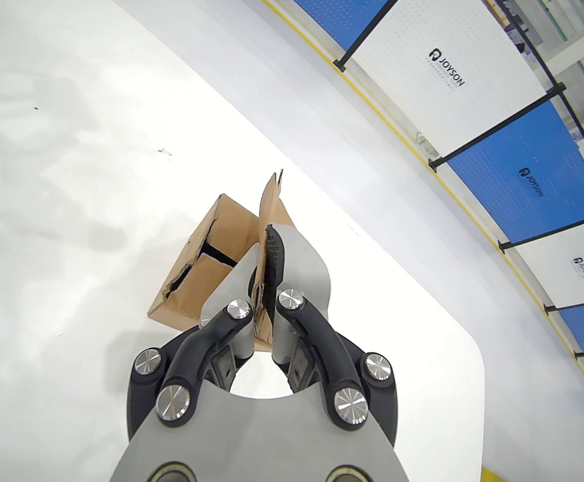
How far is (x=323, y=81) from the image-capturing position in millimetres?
1885

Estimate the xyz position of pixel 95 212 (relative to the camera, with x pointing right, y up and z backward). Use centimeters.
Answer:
(-16.6, 2.4, -18.3)

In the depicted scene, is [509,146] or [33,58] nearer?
[33,58]

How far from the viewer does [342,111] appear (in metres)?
1.873

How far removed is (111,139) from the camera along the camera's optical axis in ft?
0.688

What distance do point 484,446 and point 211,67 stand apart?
9.502 ft

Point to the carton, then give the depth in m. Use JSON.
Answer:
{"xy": [205, 277], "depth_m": 0.127}

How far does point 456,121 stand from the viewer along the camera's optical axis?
2.143 meters

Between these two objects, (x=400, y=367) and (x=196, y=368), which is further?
(x=400, y=367)

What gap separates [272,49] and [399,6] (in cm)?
101.7

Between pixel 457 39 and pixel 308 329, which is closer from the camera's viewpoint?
pixel 308 329

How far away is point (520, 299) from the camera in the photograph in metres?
2.734

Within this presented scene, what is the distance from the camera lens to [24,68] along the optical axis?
0.184 metres

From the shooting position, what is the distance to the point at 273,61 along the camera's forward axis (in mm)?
1613

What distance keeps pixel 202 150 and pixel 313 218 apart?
16.1cm

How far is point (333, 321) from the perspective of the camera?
0.281 m

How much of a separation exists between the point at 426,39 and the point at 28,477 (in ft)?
8.722

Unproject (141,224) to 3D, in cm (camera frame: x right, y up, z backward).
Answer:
(-13.6, 1.5, -20.0)
